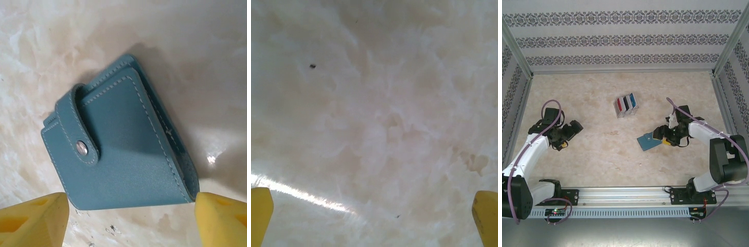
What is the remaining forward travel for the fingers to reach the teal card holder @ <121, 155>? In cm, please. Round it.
Approx. 2cm
